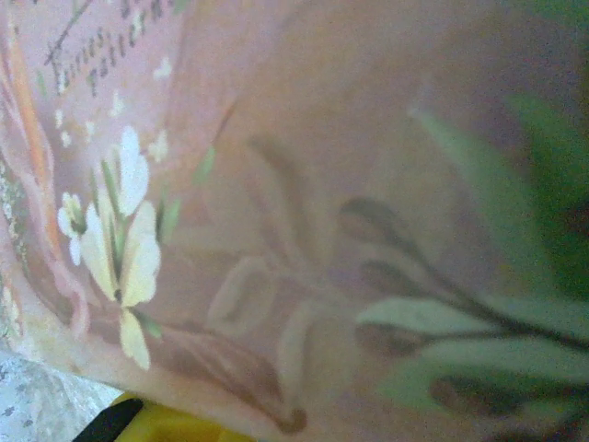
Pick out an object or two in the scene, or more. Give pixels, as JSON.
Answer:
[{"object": "pink box", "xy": [276, 184]}]

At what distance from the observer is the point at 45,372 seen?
1.344 ft

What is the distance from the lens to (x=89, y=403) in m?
0.33
